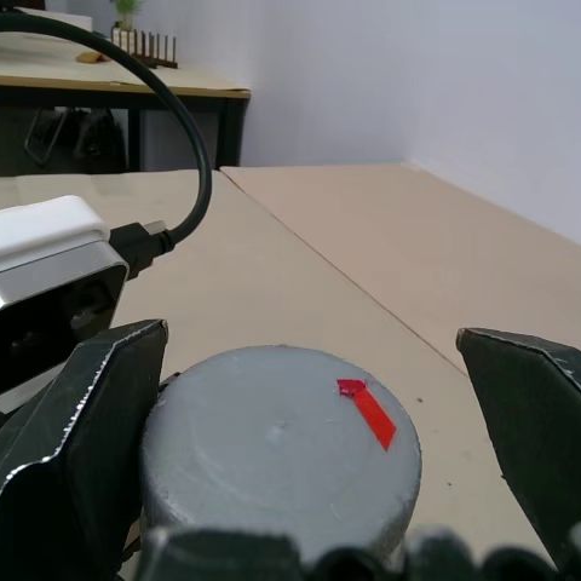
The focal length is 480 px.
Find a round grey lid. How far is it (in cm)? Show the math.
Pixel: (256, 444)
Edge pixels: (149, 417), (419, 481)
Size in the image = sqrt((419 - 149)^2 + (481 - 417)^2) = 277 px
Real size ≈ 4.5 cm
Depth = focal length * real size / size in the image = 480 * 4.5 / 277 = 7.8 cm
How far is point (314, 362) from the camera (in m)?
0.088
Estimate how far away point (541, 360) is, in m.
0.074
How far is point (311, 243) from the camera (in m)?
0.528
